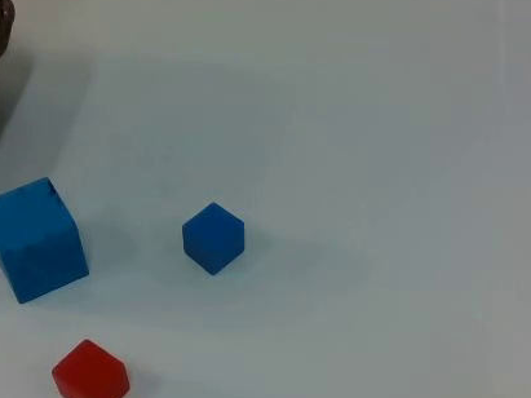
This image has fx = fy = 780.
If the big blue block at pixel (29,224) and the small blue cube at pixel (212,233) traded places, would the small blue cube at pixel (212,233) end up to the left or right of the big blue block at pixel (29,224)? left
If motion from the small red cube at pixel (89,377)'s position to the small blue cube at pixel (212,233)'s position continued one more equal step, would it end up to the right or left of the small blue cube at pixel (212,233)? right
